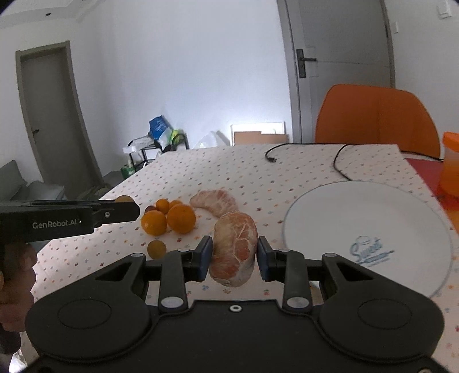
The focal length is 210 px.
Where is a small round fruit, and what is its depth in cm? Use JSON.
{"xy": [153, 222], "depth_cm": 29.2}
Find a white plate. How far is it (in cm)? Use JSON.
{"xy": [376, 225], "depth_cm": 23.6}
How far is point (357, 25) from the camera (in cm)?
107.4
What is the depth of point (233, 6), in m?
1.281
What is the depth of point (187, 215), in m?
0.294
